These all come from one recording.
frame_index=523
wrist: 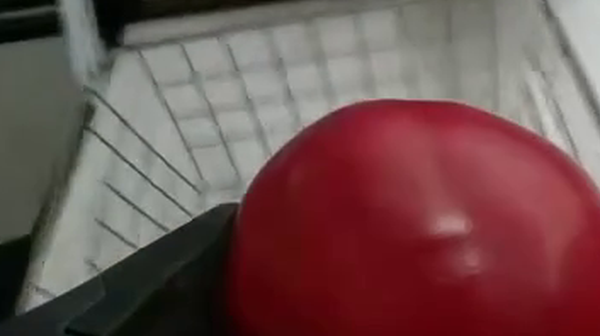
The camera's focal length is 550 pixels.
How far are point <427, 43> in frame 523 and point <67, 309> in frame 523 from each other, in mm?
476

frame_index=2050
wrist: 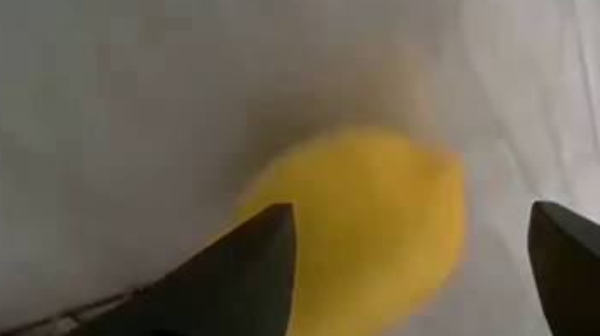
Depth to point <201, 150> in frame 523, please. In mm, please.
483

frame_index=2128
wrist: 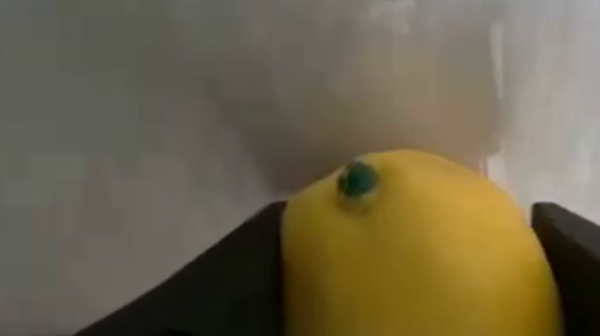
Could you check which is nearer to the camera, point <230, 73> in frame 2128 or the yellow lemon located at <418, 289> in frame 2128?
yellow lemon located at <418, 289> in frame 2128

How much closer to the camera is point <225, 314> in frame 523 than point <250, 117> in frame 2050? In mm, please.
63

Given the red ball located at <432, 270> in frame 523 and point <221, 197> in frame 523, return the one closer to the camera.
red ball located at <432, 270> in frame 523

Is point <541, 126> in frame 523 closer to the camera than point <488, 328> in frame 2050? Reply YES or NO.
NO

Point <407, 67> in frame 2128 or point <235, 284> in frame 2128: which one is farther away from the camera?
point <407, 67> in frame 2128

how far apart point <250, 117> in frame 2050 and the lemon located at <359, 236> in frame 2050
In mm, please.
51

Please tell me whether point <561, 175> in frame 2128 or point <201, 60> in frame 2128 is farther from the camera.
point <561, 175> in frame 2128

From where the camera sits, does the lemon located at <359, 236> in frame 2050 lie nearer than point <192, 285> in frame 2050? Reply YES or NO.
NO

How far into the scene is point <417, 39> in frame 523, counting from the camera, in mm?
507

